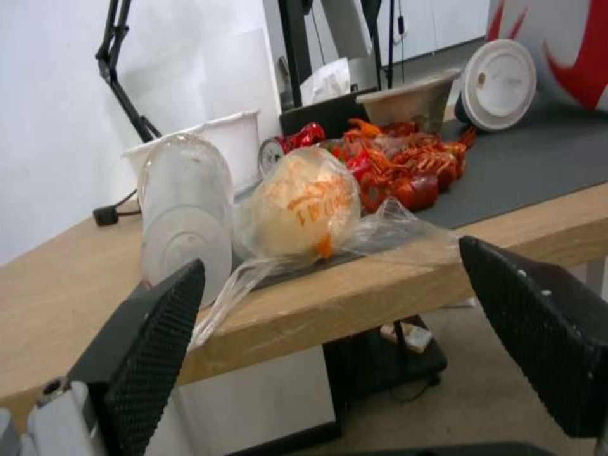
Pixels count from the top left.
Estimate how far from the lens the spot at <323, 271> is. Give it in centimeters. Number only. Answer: 20.8
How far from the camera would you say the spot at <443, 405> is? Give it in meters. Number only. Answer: 1.028
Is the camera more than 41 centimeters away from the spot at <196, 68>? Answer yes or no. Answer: Yes.
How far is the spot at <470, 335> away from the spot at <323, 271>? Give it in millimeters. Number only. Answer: 1271
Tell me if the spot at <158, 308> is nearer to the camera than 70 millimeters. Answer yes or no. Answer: No.
